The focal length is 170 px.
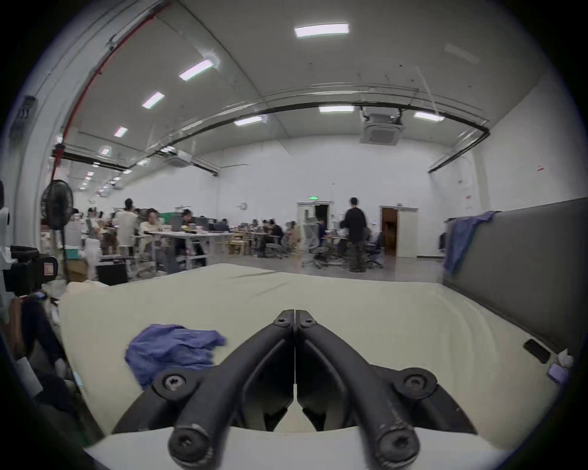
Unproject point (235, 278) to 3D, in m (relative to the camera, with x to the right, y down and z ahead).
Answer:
(-0.404, 0.302, 1.136)

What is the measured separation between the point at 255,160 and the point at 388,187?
6353mm

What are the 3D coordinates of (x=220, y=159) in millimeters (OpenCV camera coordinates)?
(-4136, -4237, 8664)

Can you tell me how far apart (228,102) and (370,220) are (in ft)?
22.87

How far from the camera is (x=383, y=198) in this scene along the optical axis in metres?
6.52

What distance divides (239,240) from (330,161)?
505.5 centimetres

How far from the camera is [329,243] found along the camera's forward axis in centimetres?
437.9

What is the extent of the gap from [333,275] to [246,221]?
5897 mm

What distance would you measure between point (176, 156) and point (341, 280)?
6718 millimetres

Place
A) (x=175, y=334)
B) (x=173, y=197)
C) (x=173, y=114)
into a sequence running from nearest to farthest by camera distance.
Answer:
1. (x=175, y=334)
2. (x=173, y=114)
3. (x=173, y=197)

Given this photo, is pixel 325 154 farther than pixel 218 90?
Yes

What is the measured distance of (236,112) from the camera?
200.45 inches

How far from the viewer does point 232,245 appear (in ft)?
18.34

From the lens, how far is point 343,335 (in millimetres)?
529

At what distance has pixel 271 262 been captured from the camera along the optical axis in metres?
4.49

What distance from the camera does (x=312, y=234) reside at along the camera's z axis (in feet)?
13.35

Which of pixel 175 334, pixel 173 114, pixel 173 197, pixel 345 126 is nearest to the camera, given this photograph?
pixel 175 334

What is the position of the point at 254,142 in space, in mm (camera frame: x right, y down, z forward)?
(-2024, -4787, 8036)

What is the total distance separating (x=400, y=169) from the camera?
245.57 inches

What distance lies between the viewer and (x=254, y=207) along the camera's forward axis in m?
8.10

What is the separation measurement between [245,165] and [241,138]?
144.3 centimetres

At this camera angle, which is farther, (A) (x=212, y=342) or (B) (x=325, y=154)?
(B) (x=325, y=154)

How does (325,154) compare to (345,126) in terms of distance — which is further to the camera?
(325,154)
